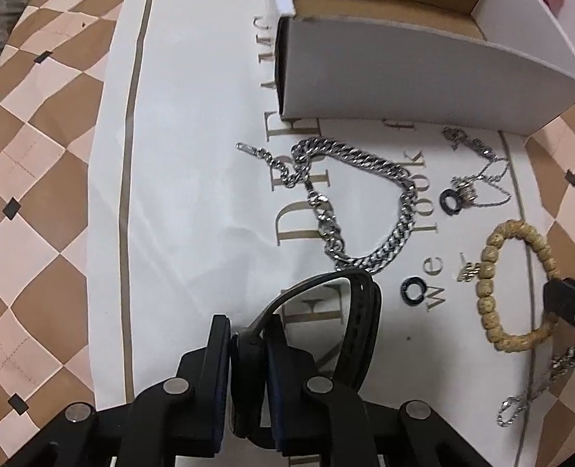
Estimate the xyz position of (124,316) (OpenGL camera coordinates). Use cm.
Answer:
(-7.6, -3.9, -13.2)

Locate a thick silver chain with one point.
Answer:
(367,194)

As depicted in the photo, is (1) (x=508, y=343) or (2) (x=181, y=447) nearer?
(2) (x=181, y=447)

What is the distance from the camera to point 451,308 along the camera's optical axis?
14.4 cm

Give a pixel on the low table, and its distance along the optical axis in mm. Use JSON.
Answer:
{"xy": [33, 178], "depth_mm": 142}

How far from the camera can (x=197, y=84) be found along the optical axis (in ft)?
0.521

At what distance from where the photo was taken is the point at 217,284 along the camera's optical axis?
13.9 centimetres

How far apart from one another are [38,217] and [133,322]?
0.275ft

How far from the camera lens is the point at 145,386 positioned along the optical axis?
0.415 ft

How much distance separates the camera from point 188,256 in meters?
0.140

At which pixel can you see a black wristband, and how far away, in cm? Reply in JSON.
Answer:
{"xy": [362, 324], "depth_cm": 11.8}

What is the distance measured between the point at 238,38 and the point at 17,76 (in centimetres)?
17.4

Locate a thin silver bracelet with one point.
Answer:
[529,395]

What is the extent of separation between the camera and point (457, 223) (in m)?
0.153

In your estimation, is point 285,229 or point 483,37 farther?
point 483,37

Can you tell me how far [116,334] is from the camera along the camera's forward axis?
13.0 cm

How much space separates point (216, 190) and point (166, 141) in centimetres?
3.9

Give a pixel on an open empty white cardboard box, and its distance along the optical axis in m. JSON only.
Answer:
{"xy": [424, 63], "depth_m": 0.111}

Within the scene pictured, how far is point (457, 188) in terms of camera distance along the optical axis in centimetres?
15.6

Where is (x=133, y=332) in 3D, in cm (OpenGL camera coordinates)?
(-7.1, -4.6, -13.1)

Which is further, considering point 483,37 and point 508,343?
point 483,37

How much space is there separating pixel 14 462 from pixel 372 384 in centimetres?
14.0
